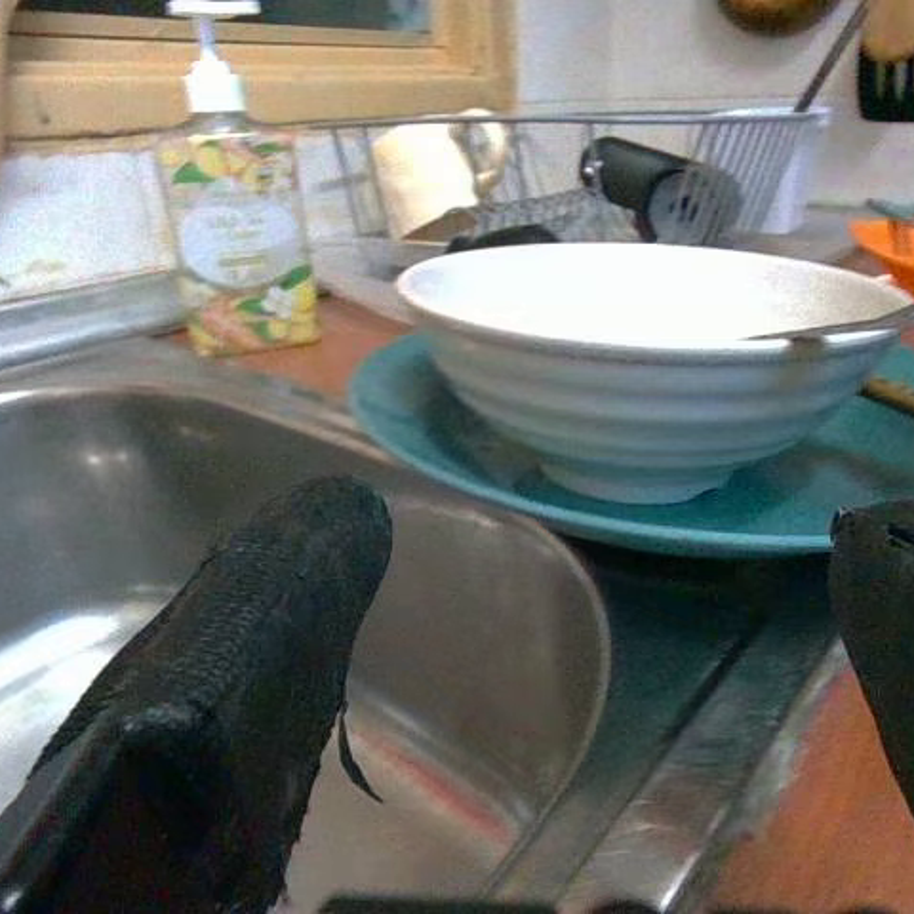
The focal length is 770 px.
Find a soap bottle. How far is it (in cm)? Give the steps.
Location: (227, 170)
Edge pixels: (162, 183), (296, 163)
Size in the image = √((296 − 162)² + (183 − 163)²) = 135 px
Physical size ≈ 7.0 cm
Distance = focal length × physical size ÷ size in the image = 770 × 7.0 ÷ 135 = 39.9 cm
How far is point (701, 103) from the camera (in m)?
0.810
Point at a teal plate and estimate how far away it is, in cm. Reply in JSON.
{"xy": [871, 456], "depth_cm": 27.1}
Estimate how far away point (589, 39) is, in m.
0.819
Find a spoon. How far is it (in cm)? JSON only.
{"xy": [909, 315], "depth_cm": 20.9}
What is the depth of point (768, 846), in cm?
14.8
